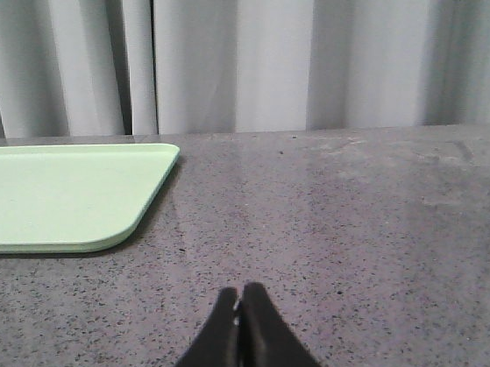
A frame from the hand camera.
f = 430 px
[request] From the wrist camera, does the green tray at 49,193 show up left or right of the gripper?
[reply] Left.
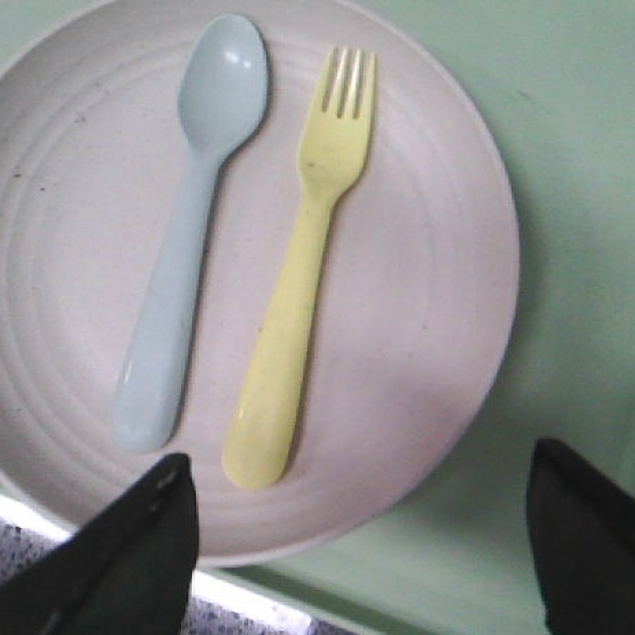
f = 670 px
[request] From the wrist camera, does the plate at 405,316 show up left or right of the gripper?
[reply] Right.
